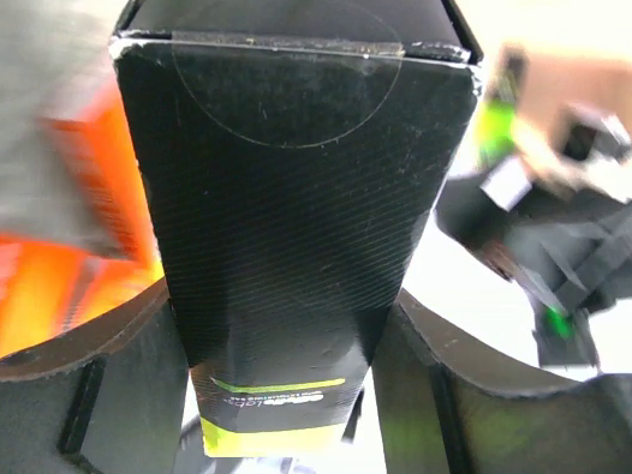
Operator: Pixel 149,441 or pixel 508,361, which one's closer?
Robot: Pixel 508,361.
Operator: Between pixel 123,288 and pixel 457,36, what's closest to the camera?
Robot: Pixel 457,36.
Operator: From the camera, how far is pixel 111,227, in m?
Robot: About 0.273 m.
